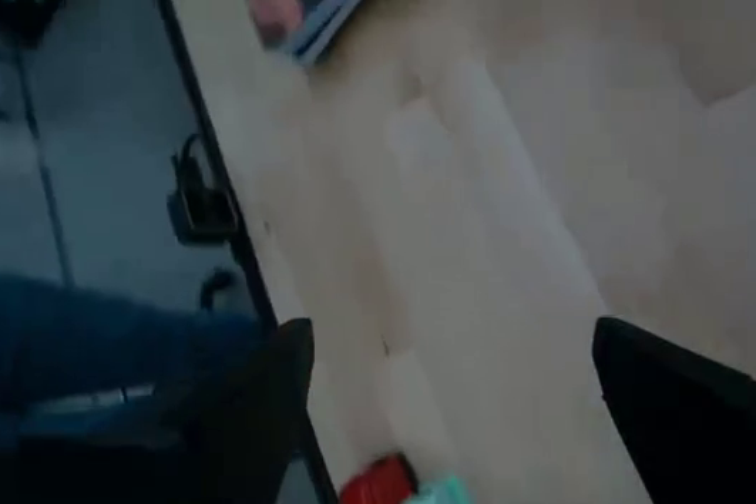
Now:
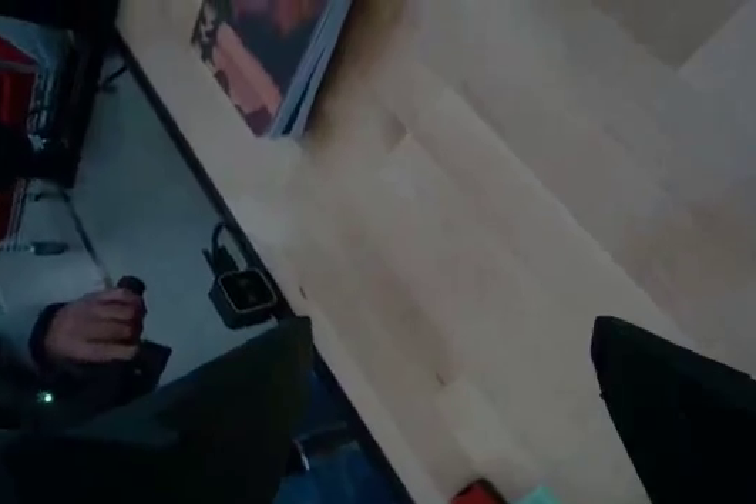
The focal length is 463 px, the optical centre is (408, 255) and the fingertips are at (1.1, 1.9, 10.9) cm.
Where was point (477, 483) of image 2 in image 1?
[394, 456]
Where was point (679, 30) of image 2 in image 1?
[718, 68]
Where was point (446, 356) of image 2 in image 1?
[397, 327]
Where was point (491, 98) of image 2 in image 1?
[516, 81]
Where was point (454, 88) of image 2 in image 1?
[479, 59]
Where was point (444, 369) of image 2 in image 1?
[392, 339]
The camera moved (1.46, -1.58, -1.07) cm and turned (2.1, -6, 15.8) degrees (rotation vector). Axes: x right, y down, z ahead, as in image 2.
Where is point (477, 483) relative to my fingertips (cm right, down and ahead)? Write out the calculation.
Match in image 1: (394, 456)
Lens distortion: small
Corrected for the turn = (394, 456) rotated by (-2.1, 6, -15.8) degrees = (501, 468)
Shift in x = 501 - 477 = 24 px
Pixels from centre = 501 - 408 = 93 px
Depth = (focal length * move right - pixels from centre * move ahead) / shift = (463 * 1.46 - 93 * (-1.07)) / 24 = (675.98 - (-99.51)) / 24 = 775.49 / 24 = 32.3 cm
Right of the camera = (x - centre x) * depth / focal length = (477 - 408) * 32.3 / 463 = 4.8 cm
Down from the camera = (y - centre y) * depth / focal length = (483 - 255) * 32.3 / 463 = 15.9 cm
Offset = (right, down, depth) - fingertips = (4.8, 15.9, 32.3) - (1.1, 1.9, 10.9) = (3.7, 14.0, 21.4) cm
Between the fingers? no
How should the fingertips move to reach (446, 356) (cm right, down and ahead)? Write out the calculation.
Match in image 1: (397, 327)
Lens distortion: small
Corrected for the turn = (397, 327) rotated by (-2.1, 6, -15.8) degrees = (468, 338)
Shift in x = 468 - 446 = 22 px
Pixels from centre = 468 - 408 = 60 px
Depth = (focal length * move right - pixels from centre * move ahead) / shift = (463 * 1.46 - 60 * (-1.07)) / 22 = (675.98 - (-64.2)) / 22 = 740.18 / 22 = 33.6 cm
Right of the camera = (x - centre x) * depth / focal length = (446 - 408) * 33.6 / 463 = 2.8 cm
Down from the camera = (y - centre y) * depth / focal length = (356 - 255) * 33.6 / 463 = 7.3 cm
Offset = (right, down, depth) - fingertips = (2.8, 7.3, 33.6) - (1.1, 1.9, 10.9) = (1.7, 5.4, 22.7) cm
Between the fingers? no
